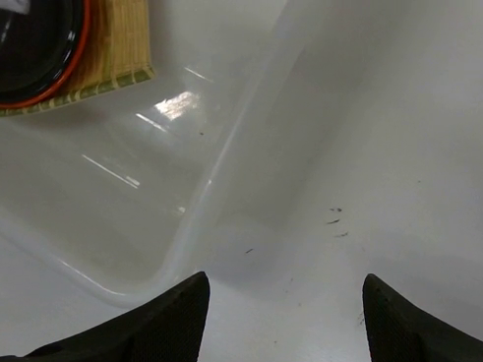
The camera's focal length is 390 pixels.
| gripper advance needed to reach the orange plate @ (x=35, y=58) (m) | 0.221 |
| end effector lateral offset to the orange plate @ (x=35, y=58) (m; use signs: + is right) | -0.208 |
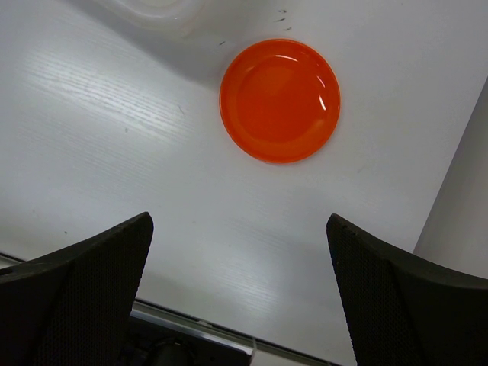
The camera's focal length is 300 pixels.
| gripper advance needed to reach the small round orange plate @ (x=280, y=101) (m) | 0.237 |
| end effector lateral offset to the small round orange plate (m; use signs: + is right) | 0.041 |
